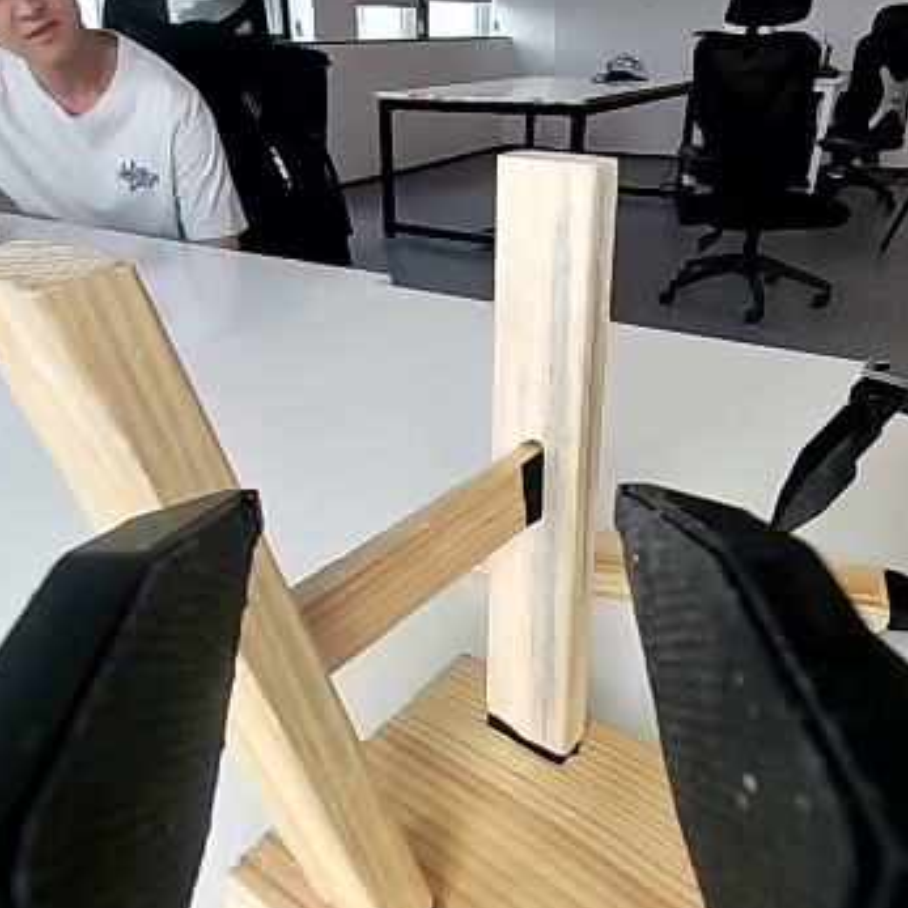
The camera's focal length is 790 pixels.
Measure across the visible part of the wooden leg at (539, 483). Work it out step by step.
Real span ≈ 21.1 cm
Endpoints: (524, 742), (559, 157)
Span in pixels = √((559 − 524)² + (742 − 157)²) = 586 px
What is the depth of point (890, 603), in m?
0.395
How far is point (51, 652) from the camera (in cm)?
6.4
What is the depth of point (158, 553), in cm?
7.5
